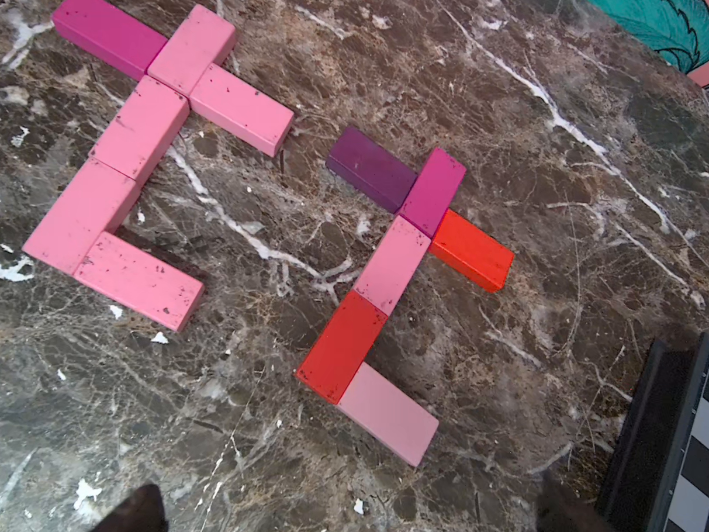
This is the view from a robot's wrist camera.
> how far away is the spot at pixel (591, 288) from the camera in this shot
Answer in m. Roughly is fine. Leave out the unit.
0.32
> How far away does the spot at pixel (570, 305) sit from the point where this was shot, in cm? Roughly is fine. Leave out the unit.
31
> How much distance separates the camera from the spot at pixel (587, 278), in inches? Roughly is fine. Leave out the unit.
13
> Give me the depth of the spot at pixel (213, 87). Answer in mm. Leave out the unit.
257
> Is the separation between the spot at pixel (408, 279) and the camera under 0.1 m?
no
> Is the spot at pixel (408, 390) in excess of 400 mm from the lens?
no
